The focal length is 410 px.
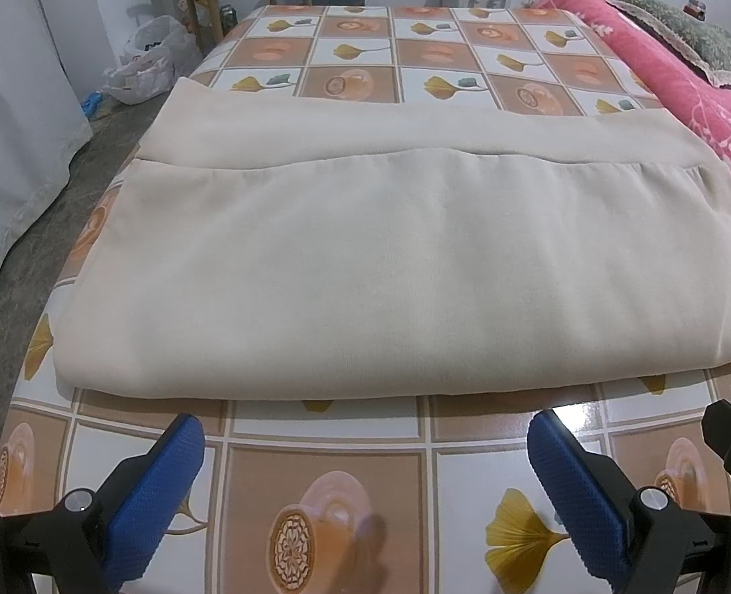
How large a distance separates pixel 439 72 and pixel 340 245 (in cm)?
30.7

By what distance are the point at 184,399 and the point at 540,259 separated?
20.0 cm

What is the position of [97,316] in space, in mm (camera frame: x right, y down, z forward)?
(-150, 10, 194)

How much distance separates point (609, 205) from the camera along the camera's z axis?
0.218 metres

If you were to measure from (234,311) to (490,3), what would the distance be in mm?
1946

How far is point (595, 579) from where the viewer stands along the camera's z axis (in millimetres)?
143

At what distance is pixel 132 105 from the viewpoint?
4.276 ft

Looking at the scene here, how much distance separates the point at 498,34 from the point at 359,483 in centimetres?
58.8

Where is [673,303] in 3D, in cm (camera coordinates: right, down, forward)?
(17.3, 0.3, 18.2)

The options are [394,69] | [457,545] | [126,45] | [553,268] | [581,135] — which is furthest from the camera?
[126,45]

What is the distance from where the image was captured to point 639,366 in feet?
0.590

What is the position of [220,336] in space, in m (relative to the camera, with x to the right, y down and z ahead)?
(-0.069, 0.018, 0.185)

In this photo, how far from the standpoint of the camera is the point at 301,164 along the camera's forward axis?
0.241 meters

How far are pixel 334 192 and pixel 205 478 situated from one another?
0.549 ft

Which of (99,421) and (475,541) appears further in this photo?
(99,421)

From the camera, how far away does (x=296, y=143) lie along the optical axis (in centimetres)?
25.1

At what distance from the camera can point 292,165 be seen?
0.242 metres

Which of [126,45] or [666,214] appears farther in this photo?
[126,45]

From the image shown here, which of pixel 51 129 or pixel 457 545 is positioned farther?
pixel 51 129

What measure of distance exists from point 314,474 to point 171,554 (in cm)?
8.6

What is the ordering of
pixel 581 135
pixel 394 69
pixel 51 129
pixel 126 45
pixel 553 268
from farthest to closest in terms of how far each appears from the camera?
1. pixel 126 45
2. pixel 51 129
3. pixel 394 69
4. pixel 581 135
5. pixel 553 268

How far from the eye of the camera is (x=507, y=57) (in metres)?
0.434

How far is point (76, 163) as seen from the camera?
111.8cm
